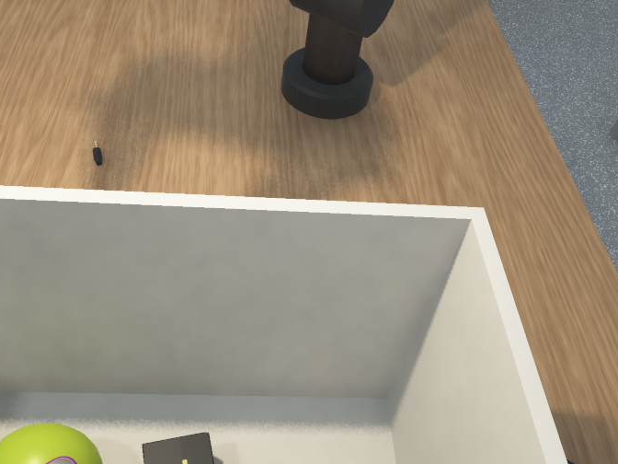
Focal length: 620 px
Prompt: Does the spot at (x=95, y=438) or the spot at (x=487, y=34) sit farther from the camera? Tell me briefly.
Response: The spot at (x=487, y=34), it's more distant.

Prompt: Along the viewing direction, how far away is the spot at (x=130, y=389)? Roughly is fine. Tell me briefly.
Response: 479mm, roughly.

Prompt: Distance of the spot at (x=193, y=392) from the lens? Roughly is fine. Tell me briefly.
Response: Its depth is about 488mm.

Prompt: What's the spatial distance between the spot at (x=193, y=392) and the spot at (x=213, y=445)? Roughly is fine. Tell me briefly.
Response: Around 44mm, point to point.

Prompt: How far does the spot at (x=192, y=397) lie from the point of view of this shot? Roughly is fine. Tell me briefly.
Response: Looks like 489mm.

Prompt: From where this photo was taken, how far away is the spot at (x=384, y=382)? Roughly is fine. Tell me briefly.
Response: Looks like 490mm.

Prompt: need distance the spot at (x=95, y=438) to the spot at (x=130, y=389)
Roughly is fine. Tell me briefly.
Response: Close to 43mm.

Prompt: distance the spot at (x=487, y=34) and the spot at (x=384, y=382)
Roughly is fine. Tell me briefly.
Response: That's roughly 626mm.

